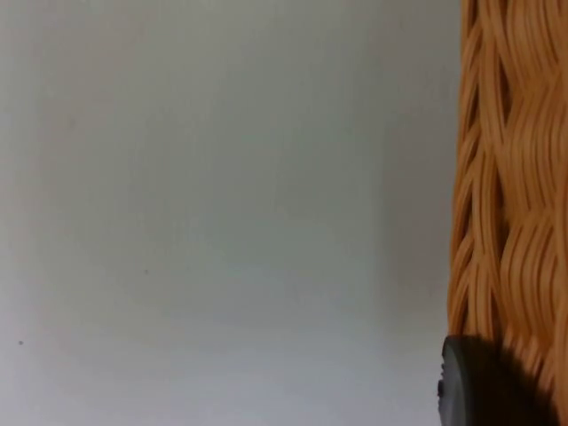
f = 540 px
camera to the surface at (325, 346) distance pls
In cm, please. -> 28.0 centimetres
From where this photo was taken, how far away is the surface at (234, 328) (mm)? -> 260 millimetres
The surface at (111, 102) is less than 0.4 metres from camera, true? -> Yes
